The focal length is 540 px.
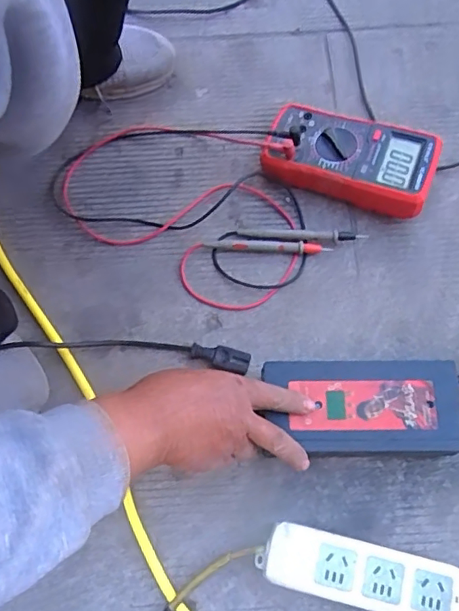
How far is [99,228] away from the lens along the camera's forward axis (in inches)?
23.42

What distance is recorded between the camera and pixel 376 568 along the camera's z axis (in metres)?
0.443

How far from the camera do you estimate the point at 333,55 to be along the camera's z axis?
0.670 meters

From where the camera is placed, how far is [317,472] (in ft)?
1.645

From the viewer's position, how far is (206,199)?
603 mm

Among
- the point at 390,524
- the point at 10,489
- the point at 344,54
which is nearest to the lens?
the point at 10,489

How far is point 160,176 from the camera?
2.039 feet

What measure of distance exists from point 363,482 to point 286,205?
303 millimetres

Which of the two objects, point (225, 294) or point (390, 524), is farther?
point (225, 294)

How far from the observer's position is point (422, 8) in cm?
68.5

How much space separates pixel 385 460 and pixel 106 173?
0.432 m

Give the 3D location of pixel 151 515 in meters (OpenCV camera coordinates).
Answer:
(-0.072, 0.193, 0.488)

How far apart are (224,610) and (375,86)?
589mm

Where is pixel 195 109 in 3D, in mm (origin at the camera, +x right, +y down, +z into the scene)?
(-40, -233, 655)

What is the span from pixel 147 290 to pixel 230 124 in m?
0.229

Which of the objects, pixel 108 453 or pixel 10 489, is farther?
pixel 108 453

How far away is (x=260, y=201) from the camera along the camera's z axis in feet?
1.972

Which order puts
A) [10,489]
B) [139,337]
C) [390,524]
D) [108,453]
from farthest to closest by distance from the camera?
[139,337] > [390,524] > [108,453] > [10,489]

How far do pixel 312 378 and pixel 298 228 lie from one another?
187mm

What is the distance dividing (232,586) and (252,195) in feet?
1.304

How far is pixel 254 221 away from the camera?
0.596 meters

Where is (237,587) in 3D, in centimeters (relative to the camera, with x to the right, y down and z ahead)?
(0.8, 25.3, 47.1)

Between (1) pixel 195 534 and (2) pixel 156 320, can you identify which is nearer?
(1) pixel 195 534
